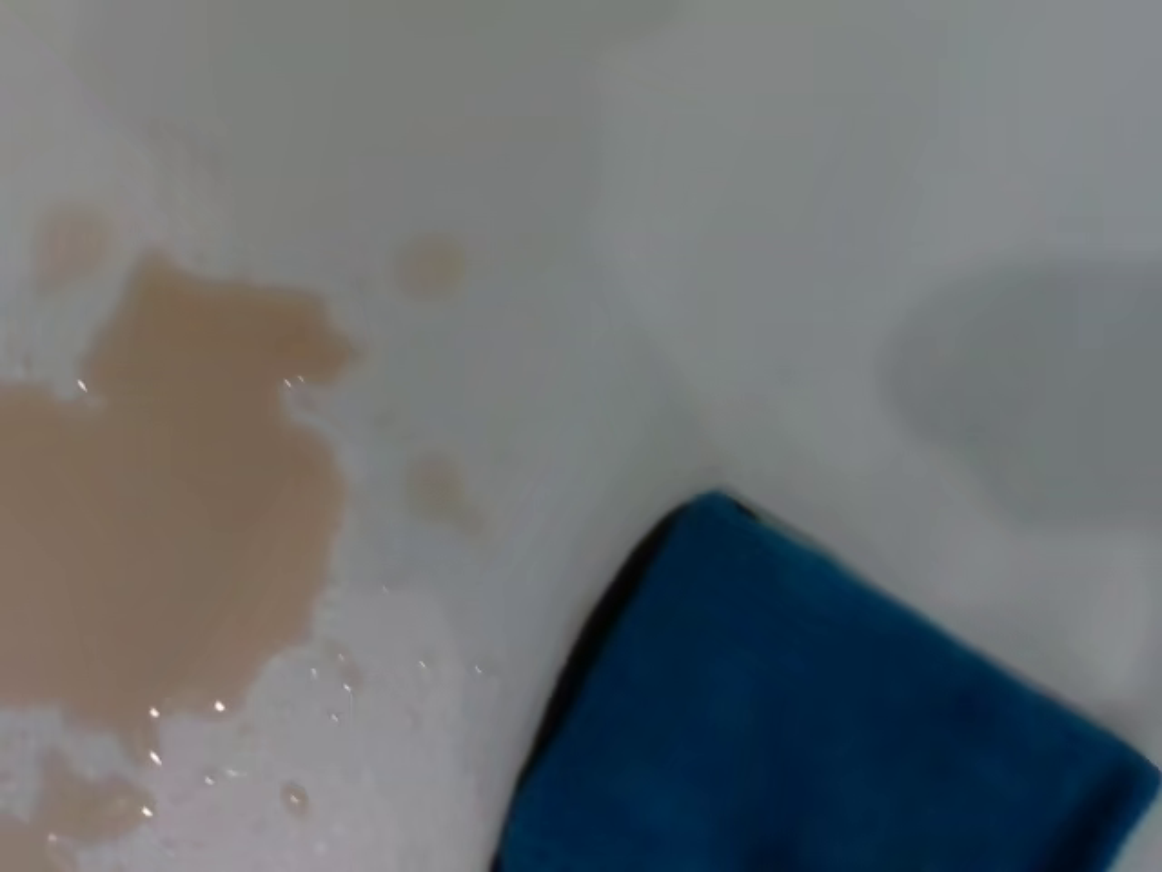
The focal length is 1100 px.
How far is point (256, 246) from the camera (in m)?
0.24
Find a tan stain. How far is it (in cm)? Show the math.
Pixel: (75, 231)
Edges: (72, 202), (72, 282)
Size in the image = 282 - 202 = 80 px
Actual size ~ 1.7 cm
Depth = focal length * actual size / size in the image = 1100 * 1.7 / 80 = 23.4 cm
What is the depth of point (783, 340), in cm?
25.4
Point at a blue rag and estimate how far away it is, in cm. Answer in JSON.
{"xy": [765, 716], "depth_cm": 25.6}
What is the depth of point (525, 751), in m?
0.25
